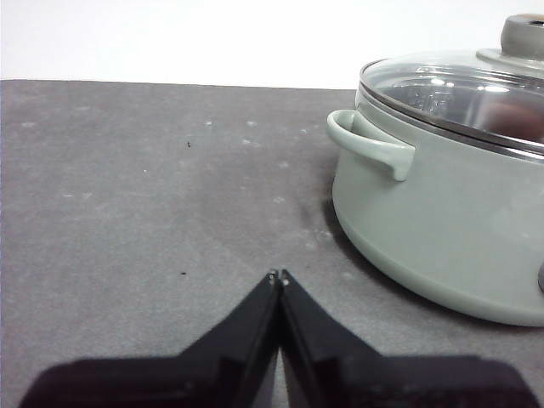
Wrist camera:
From the viewpoint of this photo, the point at 263,127 is 23 inches away.
In this image, the depth of the point at 208,95 is roughly 27 inches.
The real-world distance between the point at 450,293 and the point at 208,95 is approximately 22 inches.
Taking depth into account, the point at 109,308 and the point at 263,127 are 15 inches apart.
The picture puts the point at 110,148 at a depth of 19 inches.
The straight-line distance between the point at 375,151 and the point at 110,148 is 14 inches.
The point at 109,308 lies at roughly 11 inches from the camera.
